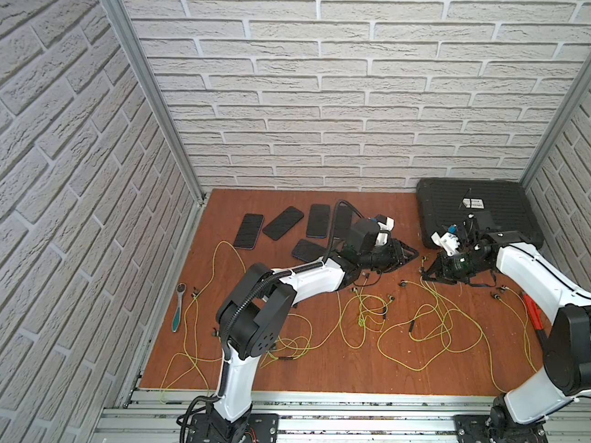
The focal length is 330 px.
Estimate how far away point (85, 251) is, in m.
0.706
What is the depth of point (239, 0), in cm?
78.2
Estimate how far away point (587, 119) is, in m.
0.920
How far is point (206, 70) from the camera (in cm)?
91.4
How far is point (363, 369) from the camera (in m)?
0.847
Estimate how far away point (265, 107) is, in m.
1.006
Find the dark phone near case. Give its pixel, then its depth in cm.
(342, 215), 118.6 cm
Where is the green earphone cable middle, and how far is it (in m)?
(363, 311), 0.930 m
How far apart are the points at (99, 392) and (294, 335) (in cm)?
46.0
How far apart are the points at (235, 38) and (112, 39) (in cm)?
28.7
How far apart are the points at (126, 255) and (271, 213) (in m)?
0.464
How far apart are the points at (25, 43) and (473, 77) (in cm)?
98.1
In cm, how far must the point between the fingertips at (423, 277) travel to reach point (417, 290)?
12.6
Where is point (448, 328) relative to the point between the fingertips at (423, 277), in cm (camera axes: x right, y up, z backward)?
7.6, -14.6, -3.8
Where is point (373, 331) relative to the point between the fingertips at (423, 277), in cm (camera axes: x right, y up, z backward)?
-13.0, -15.1, -2.7
